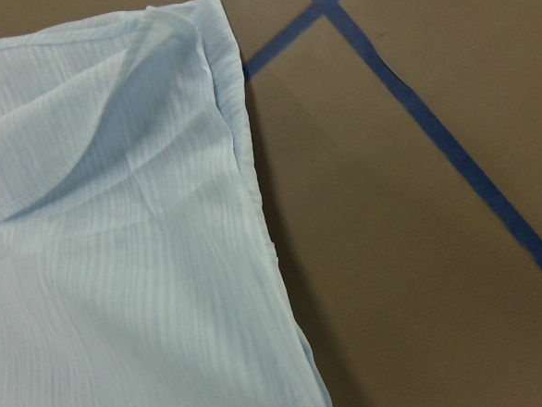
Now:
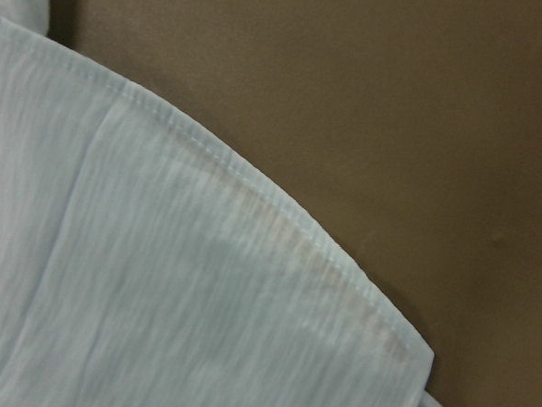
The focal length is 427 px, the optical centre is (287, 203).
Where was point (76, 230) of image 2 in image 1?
out of view
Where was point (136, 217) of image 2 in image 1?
out of view
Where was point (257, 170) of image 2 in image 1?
out of view
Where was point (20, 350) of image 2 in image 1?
out of view
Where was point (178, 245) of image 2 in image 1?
out of view
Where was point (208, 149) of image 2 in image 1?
out of view
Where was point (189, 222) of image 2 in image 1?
out of view
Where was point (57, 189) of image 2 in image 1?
out of view
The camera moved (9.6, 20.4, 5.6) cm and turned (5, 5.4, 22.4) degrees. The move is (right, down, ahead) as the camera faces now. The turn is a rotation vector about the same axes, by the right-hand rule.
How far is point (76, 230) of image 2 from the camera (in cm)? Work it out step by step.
Match in image 1: out of view, so can't triangulate
Depth ≈ 17.3 cm
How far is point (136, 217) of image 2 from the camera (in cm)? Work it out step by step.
Match in image 1: out of view, so can't triangulate
Depth ≈ 17.0 cm
